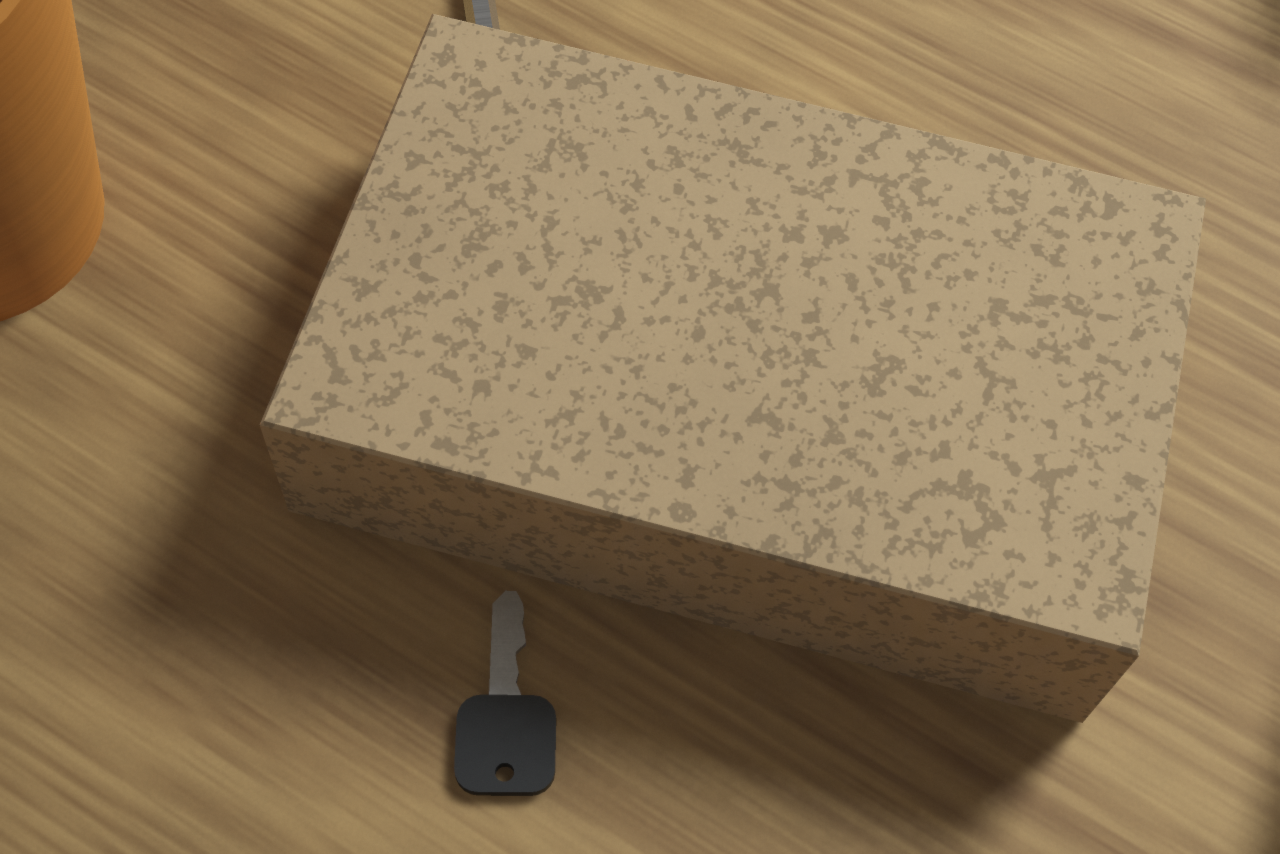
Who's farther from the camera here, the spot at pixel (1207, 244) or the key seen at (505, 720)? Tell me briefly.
The spot at pixel (1207, 244), by depth.
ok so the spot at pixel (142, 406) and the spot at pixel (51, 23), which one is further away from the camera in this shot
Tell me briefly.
The spot at pixel (142, 406) lies farther out.
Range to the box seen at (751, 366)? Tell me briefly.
It's 36.6 cm away.
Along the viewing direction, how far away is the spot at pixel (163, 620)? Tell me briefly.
Depth: 38.2 cm.
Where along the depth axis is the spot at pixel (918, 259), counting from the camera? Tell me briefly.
It's about 37.9 cm away.
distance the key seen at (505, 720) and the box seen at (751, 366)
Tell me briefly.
It comes to 9.0 cm.
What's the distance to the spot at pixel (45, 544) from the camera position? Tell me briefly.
Somewhere near 38.9 cm.
